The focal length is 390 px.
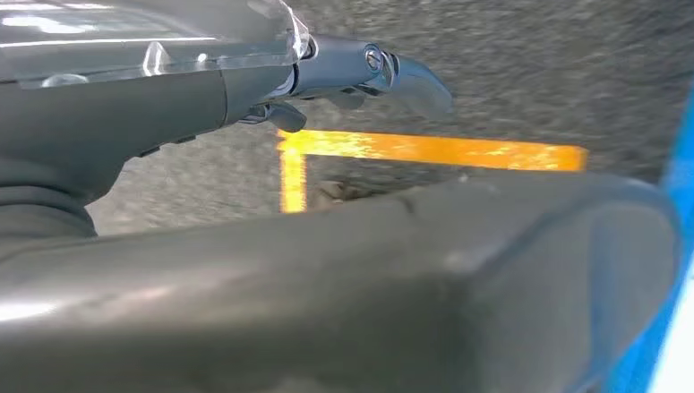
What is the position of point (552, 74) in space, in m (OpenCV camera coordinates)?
(0.189, -0.112, 0.355)

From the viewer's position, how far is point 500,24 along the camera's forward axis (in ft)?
1.186

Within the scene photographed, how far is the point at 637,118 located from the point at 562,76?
0.240ft

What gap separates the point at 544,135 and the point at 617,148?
0.063m

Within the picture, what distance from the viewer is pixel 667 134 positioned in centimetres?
33.3

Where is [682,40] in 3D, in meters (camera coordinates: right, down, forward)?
(0.275, -0.128, 0.314)

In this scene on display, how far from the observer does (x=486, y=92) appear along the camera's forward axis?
0.380 metres

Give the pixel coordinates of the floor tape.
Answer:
[436, 150]

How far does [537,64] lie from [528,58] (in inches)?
0.40

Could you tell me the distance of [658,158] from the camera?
1.115 ft

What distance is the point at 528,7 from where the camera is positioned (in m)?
0.350

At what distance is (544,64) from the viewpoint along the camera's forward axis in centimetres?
35.6

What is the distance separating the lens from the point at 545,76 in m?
0.358

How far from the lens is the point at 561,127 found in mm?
363
